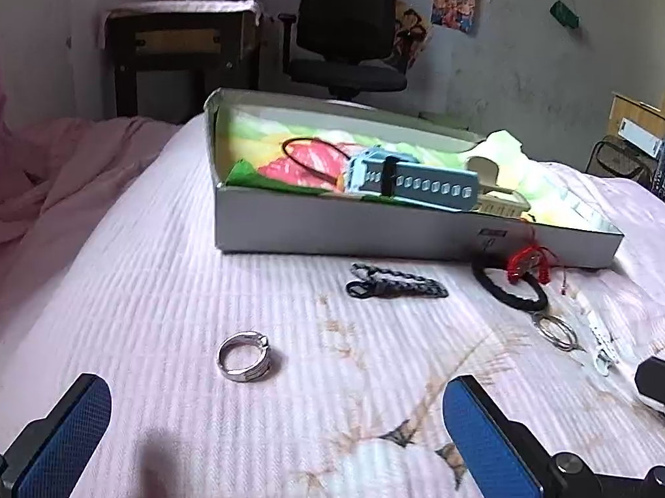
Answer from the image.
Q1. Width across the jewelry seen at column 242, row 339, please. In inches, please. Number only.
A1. 0.8

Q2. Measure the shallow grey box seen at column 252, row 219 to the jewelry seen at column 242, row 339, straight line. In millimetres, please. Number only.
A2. 65

